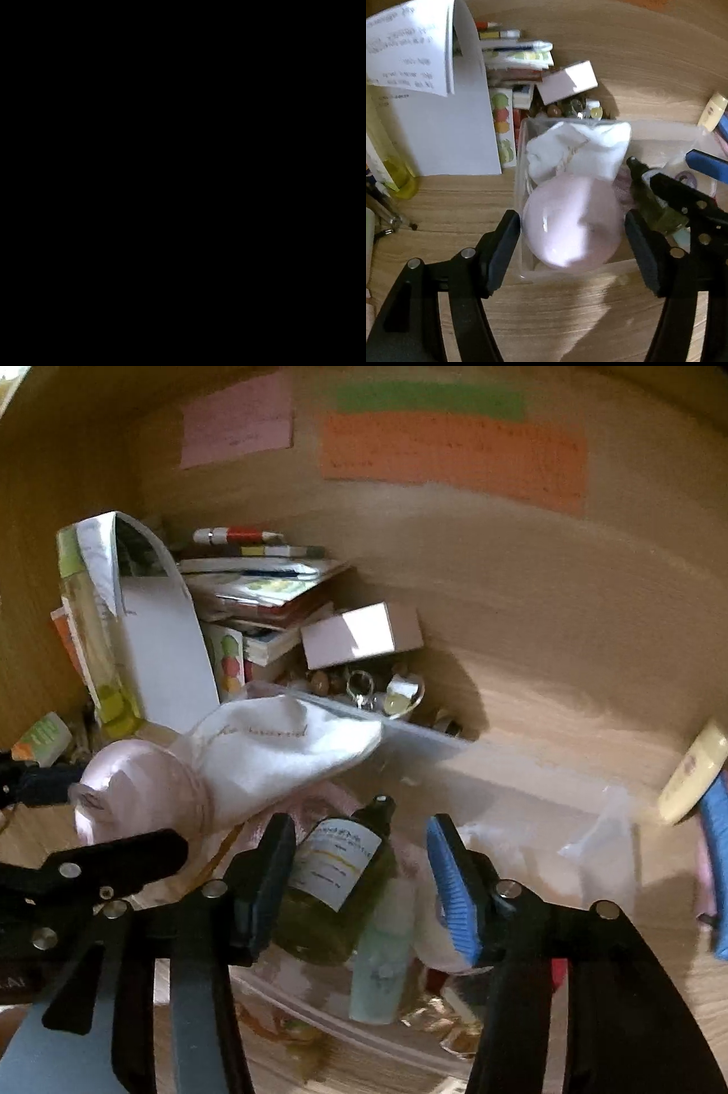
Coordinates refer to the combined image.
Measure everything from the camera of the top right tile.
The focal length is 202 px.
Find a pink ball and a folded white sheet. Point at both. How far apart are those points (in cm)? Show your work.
Pink ball: pixel (573, 222), depth ≈ 8.6 cm
Folded white sheet: pixel (419, 58), depth ≈ 9.0 cm
Gap in the image plane ≈ 13.9 cm
Depth gap = 9.0 - 8.6 = 0.4 cm
Total distance = √(gap in the image plane² + depth gap²) = √(13.9² + 0.4²) = 13.9 cm
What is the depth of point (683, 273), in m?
0.059
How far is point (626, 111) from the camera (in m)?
0.360
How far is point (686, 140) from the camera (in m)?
0.263
